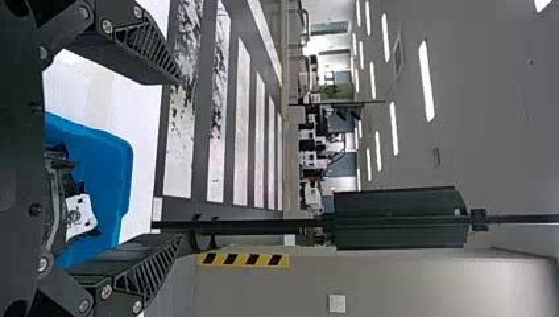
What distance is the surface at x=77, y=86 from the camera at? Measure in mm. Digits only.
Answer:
476
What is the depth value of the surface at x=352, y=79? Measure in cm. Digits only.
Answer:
950.3
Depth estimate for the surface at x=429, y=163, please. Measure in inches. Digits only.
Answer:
179.5
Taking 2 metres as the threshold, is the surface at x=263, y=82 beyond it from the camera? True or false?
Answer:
True
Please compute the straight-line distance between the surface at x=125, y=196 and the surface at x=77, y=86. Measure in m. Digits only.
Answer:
0.201
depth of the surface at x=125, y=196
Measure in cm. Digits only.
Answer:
47.9
